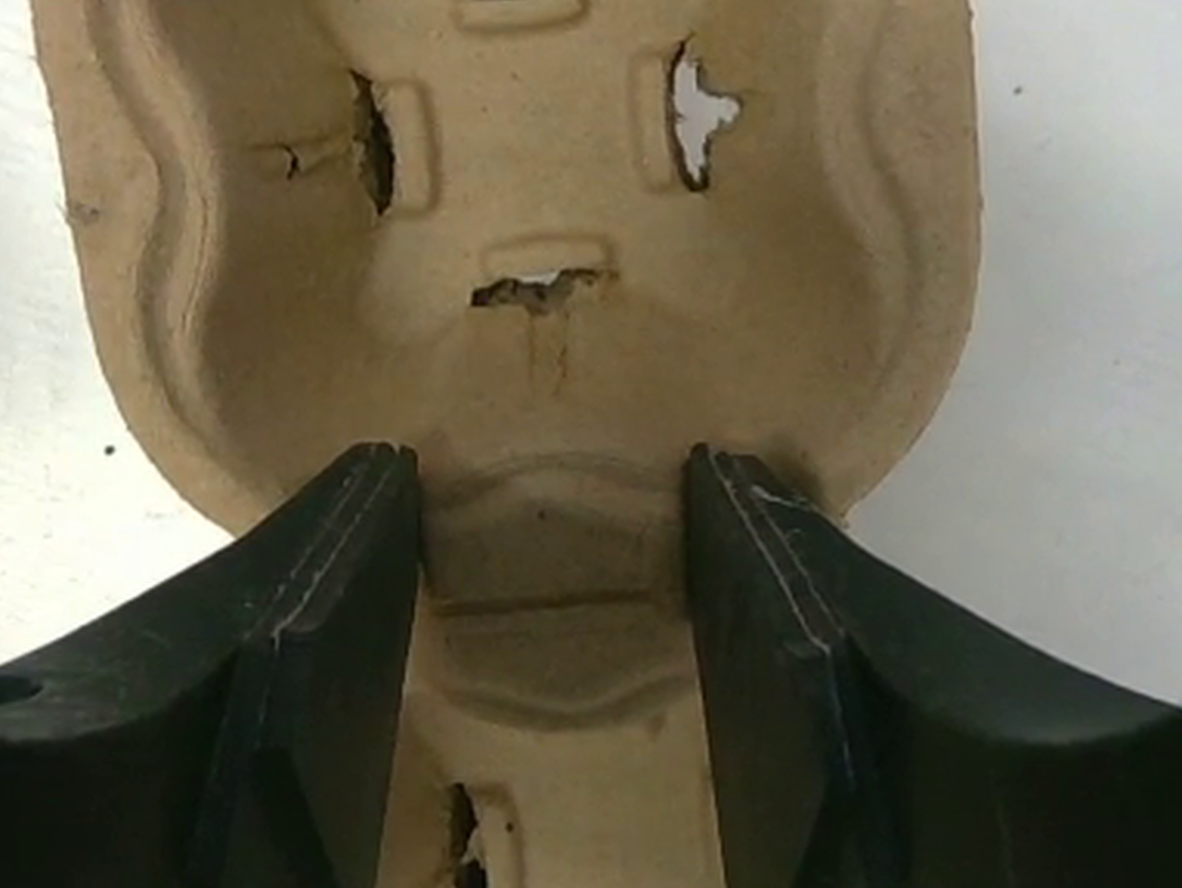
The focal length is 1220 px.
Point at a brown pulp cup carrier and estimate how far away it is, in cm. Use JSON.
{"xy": [505, 13], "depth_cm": 16.1}
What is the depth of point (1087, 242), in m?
0.233
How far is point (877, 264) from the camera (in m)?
0.132
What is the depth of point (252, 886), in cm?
7.3
